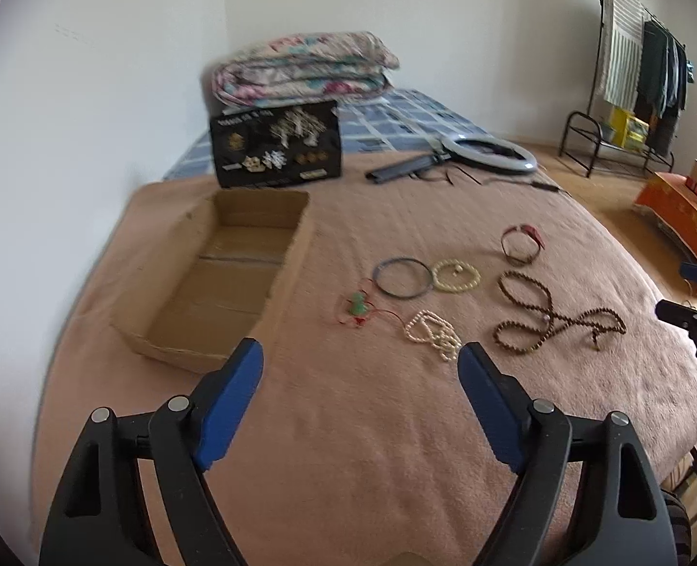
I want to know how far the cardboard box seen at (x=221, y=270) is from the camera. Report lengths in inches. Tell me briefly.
14.3 in from the camera.
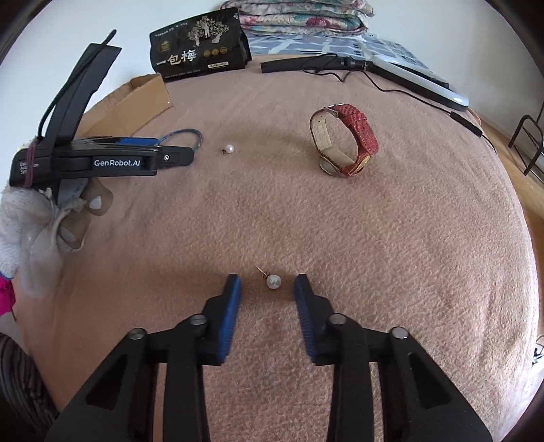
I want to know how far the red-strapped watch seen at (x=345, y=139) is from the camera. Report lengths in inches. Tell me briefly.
7.2 in from the camera.
